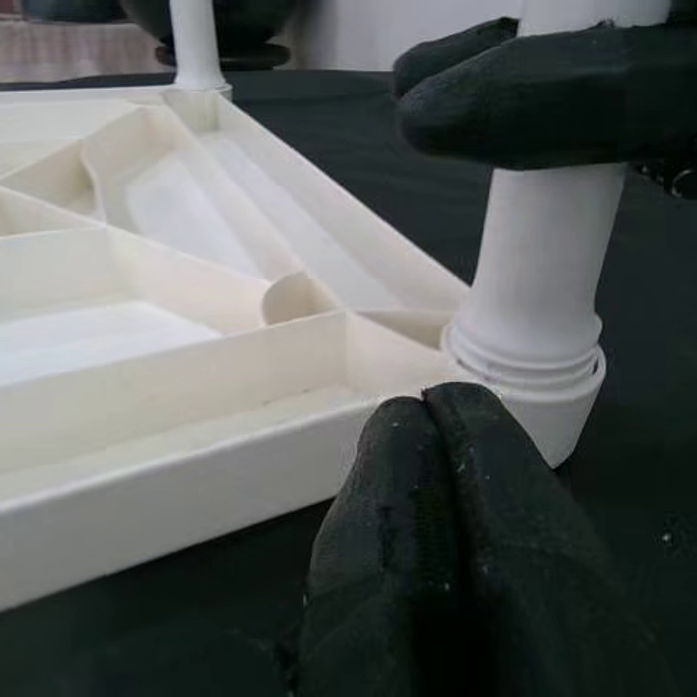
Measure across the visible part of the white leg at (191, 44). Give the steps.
True span ≈ 3.8 cm
Endpoints: (175, 46), (217, 43)
Apparent span = √((217 - 175)² + (46 - 43)²) = 42 px
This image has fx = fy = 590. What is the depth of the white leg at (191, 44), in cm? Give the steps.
Depth = focal length × true span / apparent span = 590 × 3.8 / 42 = 53.4 cm
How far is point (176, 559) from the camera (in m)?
0.177
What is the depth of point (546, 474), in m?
0.071
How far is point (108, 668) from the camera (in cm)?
14.7
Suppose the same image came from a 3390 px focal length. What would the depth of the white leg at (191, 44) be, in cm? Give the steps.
Depth = focal length × true span / apparent span = 3390 × 3.8 / 42 = 306.7 cm
